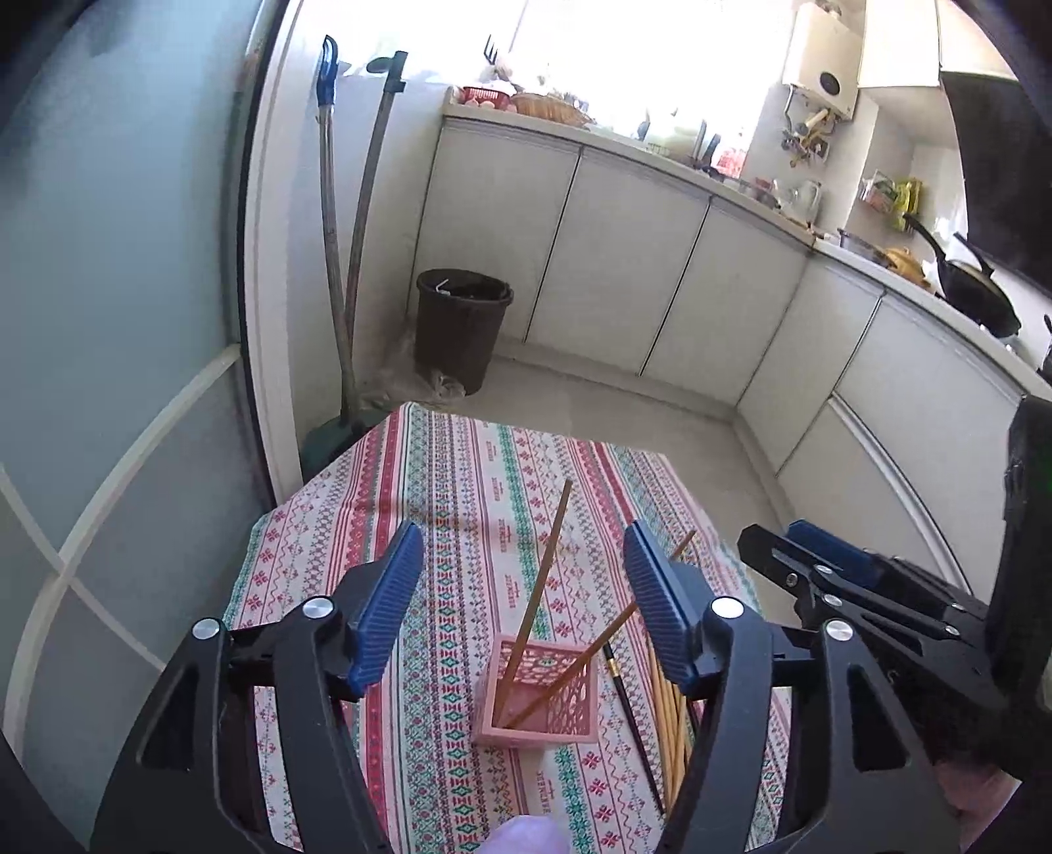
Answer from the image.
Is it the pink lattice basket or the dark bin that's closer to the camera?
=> The pink lattice basket
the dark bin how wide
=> Approx. 21.5 centimeters
